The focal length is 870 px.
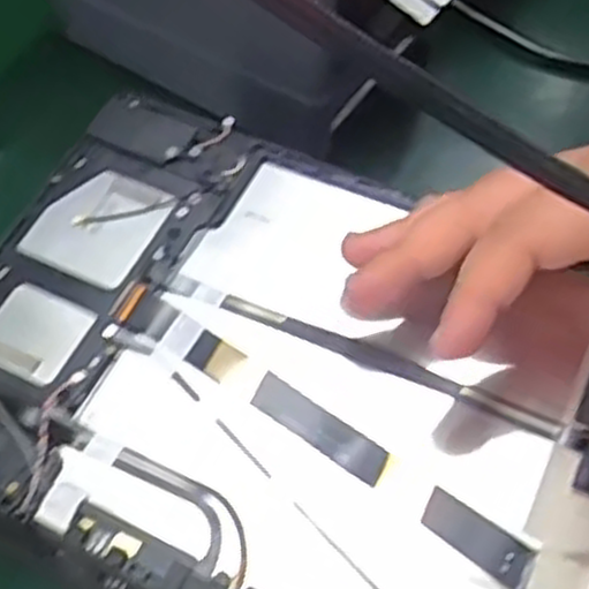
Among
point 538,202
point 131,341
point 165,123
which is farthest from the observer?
point 165,123

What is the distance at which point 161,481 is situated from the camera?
0.254 meters

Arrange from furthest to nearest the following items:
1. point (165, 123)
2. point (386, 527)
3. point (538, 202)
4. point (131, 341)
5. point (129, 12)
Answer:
1. point (129, 12)
2. point (165, 123)
3. point (131, 341)
4. point (386, 527)
5. point (538, 202)

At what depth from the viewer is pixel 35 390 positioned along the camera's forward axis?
0.273 meters

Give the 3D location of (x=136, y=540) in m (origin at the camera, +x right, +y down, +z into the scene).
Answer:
(-0.043, 0.067, 0.244)

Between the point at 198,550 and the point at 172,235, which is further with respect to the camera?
the point at 172,235

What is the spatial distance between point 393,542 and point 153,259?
0.119 m

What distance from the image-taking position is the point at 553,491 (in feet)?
0.796

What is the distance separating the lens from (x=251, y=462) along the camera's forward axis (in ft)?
0.840

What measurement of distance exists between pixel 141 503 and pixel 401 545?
0.074 m

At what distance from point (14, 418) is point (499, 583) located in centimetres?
14.5

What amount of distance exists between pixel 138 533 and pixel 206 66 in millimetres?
253

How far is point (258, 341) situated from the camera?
0.276 meters

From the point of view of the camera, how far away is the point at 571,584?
0.228 metres

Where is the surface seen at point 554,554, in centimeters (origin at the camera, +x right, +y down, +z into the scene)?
(7.0, 7.0, 23.3)

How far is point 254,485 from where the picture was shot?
0.253 metres

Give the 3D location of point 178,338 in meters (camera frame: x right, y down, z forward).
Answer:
(-0.037, 0.014, 0.278)

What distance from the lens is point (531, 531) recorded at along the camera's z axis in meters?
0.238

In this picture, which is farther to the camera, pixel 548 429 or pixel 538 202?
pixel 548 429

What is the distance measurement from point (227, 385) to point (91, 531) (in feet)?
0.184

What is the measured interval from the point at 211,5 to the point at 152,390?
0.197 m

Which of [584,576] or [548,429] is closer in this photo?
[584,576]

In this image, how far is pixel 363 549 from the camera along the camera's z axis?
0.240m
